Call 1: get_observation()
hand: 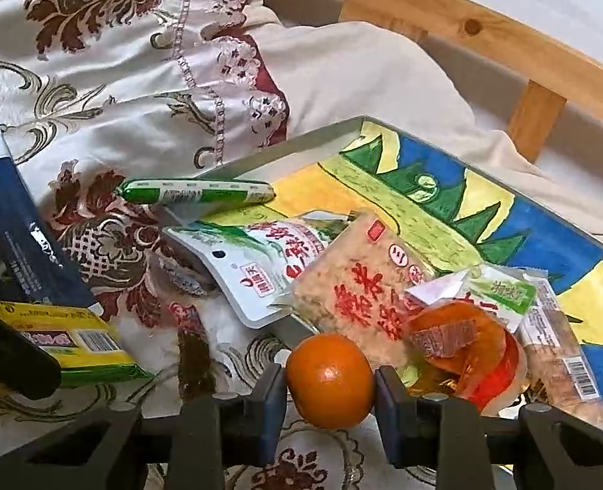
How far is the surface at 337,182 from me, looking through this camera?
16.9 inches.
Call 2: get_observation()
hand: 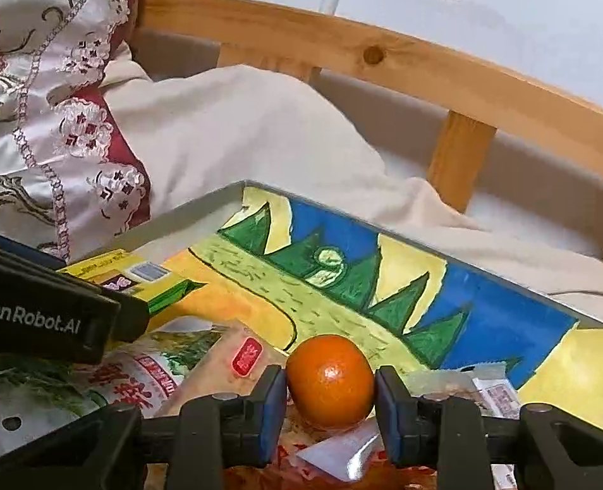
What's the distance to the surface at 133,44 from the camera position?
21.9 inches.
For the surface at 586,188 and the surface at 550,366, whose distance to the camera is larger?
The surface at 586,188.
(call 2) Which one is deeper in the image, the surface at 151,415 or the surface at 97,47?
The surface at 97,47.
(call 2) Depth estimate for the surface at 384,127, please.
17.5 inches.
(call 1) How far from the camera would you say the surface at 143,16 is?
18.3 inches.
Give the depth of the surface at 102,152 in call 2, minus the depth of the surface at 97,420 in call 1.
10.7 inches.
